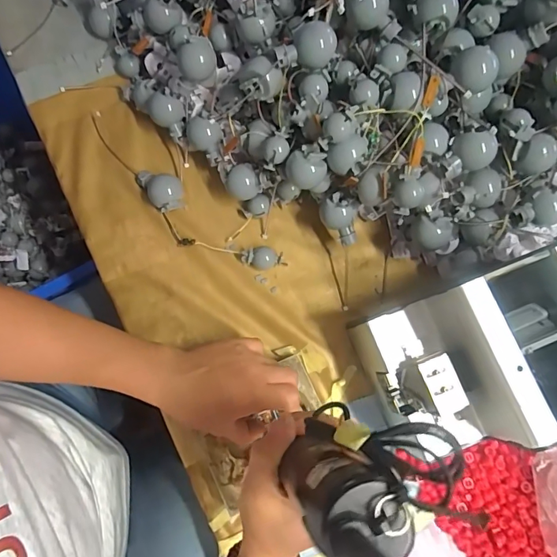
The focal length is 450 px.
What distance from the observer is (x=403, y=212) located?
0.396m

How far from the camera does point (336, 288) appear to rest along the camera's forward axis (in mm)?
477

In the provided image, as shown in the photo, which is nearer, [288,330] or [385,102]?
[385,102]

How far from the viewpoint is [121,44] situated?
0.496 m

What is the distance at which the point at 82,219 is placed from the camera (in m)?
0.464

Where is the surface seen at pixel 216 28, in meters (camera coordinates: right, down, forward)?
(-0.062, -0.247, 0.426)

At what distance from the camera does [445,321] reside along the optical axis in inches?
14.16

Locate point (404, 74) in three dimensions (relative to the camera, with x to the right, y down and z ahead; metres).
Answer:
(0.108, -0.176, 0.379)

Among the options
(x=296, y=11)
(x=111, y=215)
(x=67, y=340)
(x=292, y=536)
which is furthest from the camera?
(x=111, y=215)

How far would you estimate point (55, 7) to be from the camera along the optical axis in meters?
0.522

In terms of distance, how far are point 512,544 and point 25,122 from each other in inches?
37.42

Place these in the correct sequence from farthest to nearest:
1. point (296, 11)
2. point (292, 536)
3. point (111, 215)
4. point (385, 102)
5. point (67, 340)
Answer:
1. point (111, 215)
2. point (296, 11)
3. point (385, 102)
4. point (67, 340)
5. point (292, 536)

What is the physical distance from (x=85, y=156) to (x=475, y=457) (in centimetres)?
51.4

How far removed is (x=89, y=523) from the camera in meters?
0.351

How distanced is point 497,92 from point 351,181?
0.546 feet

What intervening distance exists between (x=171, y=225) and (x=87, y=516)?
275 millimetres

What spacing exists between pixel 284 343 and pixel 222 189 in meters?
0.182

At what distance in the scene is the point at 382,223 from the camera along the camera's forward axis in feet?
1.625

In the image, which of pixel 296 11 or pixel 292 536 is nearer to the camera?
pixel 292 536

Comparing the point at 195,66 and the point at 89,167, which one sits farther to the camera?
the point at 89,167

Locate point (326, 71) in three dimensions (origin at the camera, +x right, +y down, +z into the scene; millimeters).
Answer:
(42, -183, 386)

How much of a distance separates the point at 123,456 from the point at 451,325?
340 mm

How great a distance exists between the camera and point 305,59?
0.377m
